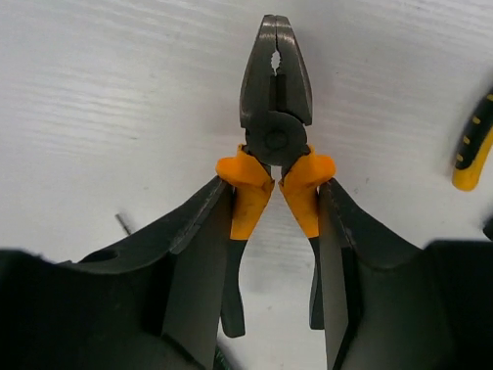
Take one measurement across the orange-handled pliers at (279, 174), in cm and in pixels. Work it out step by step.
Real size ≈ 4.0 cm
Opposite edges: (220, 177), (334, 173)
Size in pixels = √((334 − 220)² + (177 − 173)²) = 114 px
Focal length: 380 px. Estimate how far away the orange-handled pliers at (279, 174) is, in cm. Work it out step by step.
Depth = focal length × real size ÷ size in pixels = 380 × 4.0 ÷ 114 = 13.3 cm
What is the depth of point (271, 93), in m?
0.128
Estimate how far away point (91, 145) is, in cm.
16.8
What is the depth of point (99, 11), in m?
0.143
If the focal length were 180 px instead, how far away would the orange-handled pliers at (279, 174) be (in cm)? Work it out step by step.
Depth = focal length × real size ÷ size in pixels = 180 × 4.0 ÷ 114 = 6.3 cm
